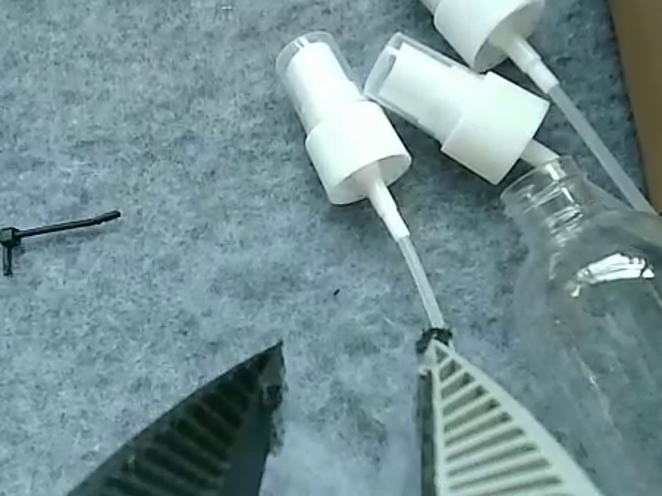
Input: So which is further, the surface at (402, 424) or the uncapped bottle at (609, 314)?
Output: surface at (402, 424)
Input: Not the pixel distance, the real one: how far is the uncapped bottle at (609, 314) from the surface at (216, 104), in cm?
Output: 11.8
Input: How far from the surface at (270, 163) is the surface at (99, 150), in cm?
Output: 5.3
Input: Could you check if the surface at (99, 150) is closer to the camera than 40 cm? Write 1 for yes and 0 for no.
Output: 1
Input: Determine the distance from the surface at (93, 327) to the surface at (18, 85). (in cm)
Output: 8.0
Input: So is the surface at (18, 85) further from the camera than 30 cm, would you say? Write 1 for yes and 0 for no.
Output: 0
Input: What's the distance from my viewpoint to the surface at (216, 104), in cm?
Output: 19.2
Input: What's the length of the vector from the surface at (568, 479) to the surface at (402, 424), in cm?
Output: 7.4
